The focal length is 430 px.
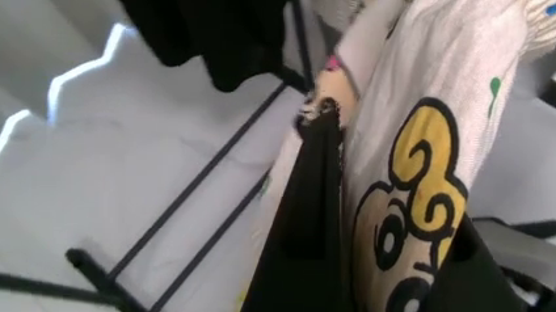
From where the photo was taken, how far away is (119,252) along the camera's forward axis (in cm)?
112.1

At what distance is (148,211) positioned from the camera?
45.45 inches

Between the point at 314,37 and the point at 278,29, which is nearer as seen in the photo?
the point at 278,29

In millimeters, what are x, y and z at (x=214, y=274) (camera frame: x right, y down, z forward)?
(-148, 285, 1066)

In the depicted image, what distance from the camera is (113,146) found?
1251mm

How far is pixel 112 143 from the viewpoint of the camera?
1253 mm

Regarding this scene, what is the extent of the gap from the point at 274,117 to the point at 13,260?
755 millimetres

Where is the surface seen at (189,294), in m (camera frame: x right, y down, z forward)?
(-0.205, 0.327, 1.055)

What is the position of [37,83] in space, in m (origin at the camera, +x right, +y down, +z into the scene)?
(-0.684, -0.211, 1.292)

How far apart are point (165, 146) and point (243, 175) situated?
0.241 meters

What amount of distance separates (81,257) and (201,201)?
30.9 centimetres

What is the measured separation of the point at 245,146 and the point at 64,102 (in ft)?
1.886

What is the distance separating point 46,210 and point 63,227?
2.97 inches

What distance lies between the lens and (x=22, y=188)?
1233 millimetres

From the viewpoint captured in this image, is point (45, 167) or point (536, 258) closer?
point (536, 258)

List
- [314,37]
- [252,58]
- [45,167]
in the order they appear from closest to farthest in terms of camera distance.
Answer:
[252,58]
[314,37]
[45,167]

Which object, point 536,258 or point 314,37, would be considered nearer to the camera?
point 536,258

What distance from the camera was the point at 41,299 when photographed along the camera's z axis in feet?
3.601

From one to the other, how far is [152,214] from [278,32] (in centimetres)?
60.8

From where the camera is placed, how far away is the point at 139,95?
130.7 centimetres

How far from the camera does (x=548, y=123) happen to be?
3.478 ft

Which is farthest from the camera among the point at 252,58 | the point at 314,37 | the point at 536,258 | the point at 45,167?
the point at 45,167

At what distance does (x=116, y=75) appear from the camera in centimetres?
134.5
